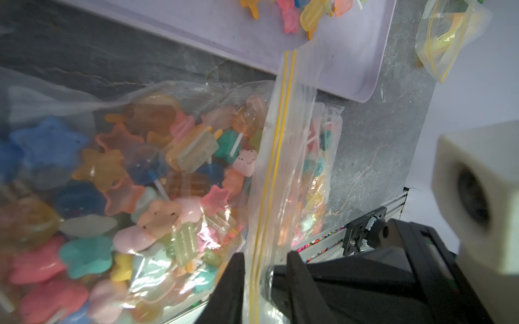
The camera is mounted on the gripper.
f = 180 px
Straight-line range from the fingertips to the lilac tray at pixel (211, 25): 5.4 inches.
